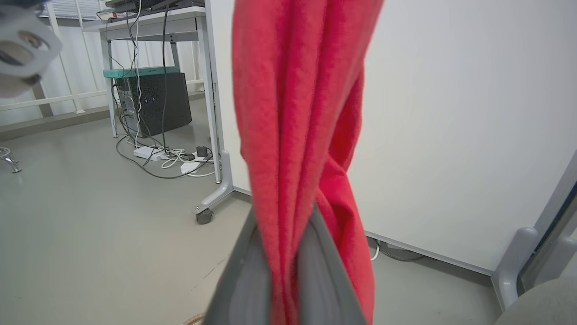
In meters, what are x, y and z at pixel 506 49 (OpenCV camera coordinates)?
(0.443, -0.225, 0.414)

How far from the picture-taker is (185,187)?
3.672 feet

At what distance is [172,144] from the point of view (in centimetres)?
173.3

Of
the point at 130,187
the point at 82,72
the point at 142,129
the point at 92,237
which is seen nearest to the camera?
the point at 92,237

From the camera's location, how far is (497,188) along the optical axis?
1.675 feet

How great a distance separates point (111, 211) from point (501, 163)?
1360mm

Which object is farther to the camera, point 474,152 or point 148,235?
point 148,235

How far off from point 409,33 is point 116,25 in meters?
1.503

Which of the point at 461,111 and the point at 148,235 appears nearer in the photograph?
the point at 461,111

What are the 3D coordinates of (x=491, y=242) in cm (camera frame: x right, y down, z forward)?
(54.5, 21.4, 55.9)

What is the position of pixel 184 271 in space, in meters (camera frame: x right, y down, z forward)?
(-0.316, 0.342, 0.678)

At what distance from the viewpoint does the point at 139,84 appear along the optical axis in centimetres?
164.6

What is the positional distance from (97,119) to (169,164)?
172.8 cm

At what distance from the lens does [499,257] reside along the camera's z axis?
0.564 metres

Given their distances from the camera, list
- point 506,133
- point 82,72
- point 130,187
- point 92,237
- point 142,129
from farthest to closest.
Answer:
point 82,72
point 142,129
point 130,187
point 92,237
point 506,133

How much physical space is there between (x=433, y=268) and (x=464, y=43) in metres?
0.648

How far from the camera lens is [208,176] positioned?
1.224 m

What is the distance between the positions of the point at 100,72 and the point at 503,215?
3548 mm

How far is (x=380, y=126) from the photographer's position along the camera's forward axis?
23.22 inches

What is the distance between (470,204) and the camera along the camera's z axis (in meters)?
0.552

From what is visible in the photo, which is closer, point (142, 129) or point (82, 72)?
point (142, 129)

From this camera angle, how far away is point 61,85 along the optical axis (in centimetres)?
226.8

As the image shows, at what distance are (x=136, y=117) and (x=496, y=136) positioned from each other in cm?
207.8
